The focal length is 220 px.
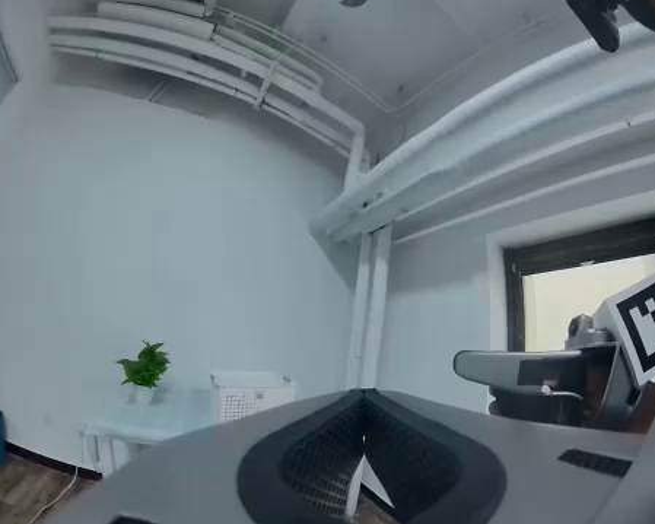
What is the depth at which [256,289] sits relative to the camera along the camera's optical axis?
59.13 inches

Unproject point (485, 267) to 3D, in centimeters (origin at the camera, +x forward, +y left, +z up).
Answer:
(97.0, -81.4, -1.8)

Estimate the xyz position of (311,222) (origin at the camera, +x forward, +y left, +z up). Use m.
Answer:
(1.781, 0.131, 0.317)

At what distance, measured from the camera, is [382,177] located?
3.468 feet

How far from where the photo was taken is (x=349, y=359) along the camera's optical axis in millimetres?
1388

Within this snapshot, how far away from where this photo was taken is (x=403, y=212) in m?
1.25

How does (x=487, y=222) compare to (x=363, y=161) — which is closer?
(x=487, y=222)

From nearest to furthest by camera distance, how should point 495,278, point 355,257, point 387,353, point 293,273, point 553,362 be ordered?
point 553,362 → point 495,278 → point 387,353 → point 293,273 → point 355,257

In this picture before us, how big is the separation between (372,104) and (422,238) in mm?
1396

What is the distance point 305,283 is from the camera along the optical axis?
1692 millimetres

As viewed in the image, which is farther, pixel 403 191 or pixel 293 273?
pixel 293 273

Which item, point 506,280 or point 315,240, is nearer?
point 506,280

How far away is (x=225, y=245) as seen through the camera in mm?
1461

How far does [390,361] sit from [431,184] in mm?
1111

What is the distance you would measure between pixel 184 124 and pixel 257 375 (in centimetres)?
182.5

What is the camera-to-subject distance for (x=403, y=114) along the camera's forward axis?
5.746 ft

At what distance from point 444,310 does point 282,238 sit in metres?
1.23

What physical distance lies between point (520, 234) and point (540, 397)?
1.22 m

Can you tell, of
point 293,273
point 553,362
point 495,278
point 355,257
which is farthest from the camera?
point 355,257

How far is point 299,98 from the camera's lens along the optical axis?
5.119ft

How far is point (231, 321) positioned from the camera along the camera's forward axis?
137.7 centimetres

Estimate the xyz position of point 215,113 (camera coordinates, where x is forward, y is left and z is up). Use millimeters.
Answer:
(1579, 938, 1210)

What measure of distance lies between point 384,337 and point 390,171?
1067 mm
